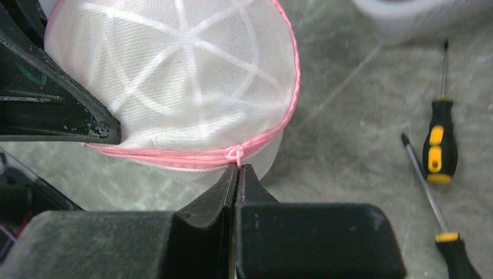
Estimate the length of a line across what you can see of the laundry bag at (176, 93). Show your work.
True size ≈ 13.1 cm
Edges: (90, 93), (297, 93)
Size in the image = 297 − 90 = 207 px
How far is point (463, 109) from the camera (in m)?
0.251
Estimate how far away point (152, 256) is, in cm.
3.0
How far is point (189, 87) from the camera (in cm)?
14.5
